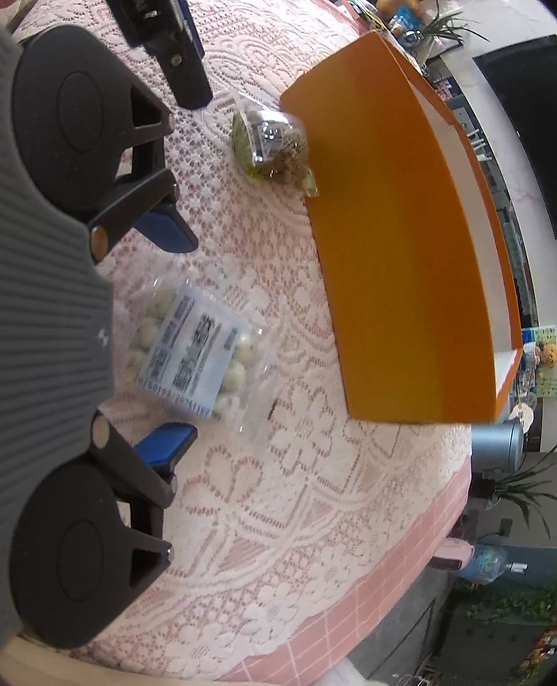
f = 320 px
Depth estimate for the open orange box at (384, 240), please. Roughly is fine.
7 in
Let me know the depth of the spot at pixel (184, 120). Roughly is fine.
7 in
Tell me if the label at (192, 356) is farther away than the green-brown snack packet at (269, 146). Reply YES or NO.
NO
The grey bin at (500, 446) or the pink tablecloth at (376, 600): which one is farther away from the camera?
the grey bin
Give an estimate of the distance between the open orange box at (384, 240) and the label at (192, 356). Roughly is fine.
5 in
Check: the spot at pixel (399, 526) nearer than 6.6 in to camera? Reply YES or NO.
NO
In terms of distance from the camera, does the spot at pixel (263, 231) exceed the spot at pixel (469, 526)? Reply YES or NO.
NO
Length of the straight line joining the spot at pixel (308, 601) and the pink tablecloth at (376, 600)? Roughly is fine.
5 in
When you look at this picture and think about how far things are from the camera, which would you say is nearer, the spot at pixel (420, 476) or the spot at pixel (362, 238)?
the spot at pixel (362, 238)
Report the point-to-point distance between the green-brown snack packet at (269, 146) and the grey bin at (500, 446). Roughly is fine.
61 in
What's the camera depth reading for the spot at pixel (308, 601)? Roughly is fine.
8 in
